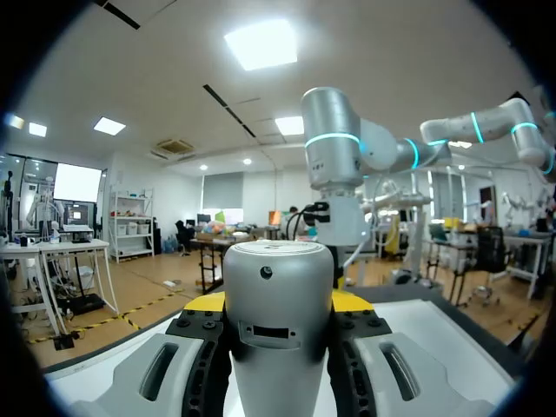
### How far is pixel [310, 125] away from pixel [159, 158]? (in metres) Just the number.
5.13

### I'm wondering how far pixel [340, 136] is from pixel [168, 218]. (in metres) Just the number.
5.58

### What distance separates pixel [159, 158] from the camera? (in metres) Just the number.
3.95

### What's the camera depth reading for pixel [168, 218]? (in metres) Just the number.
4.66

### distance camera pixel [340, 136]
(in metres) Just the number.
0.26

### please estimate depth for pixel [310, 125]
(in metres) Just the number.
0.28

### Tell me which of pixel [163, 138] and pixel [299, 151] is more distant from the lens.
pixel [299, 151]

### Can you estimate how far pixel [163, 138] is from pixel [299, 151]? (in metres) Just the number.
3.01

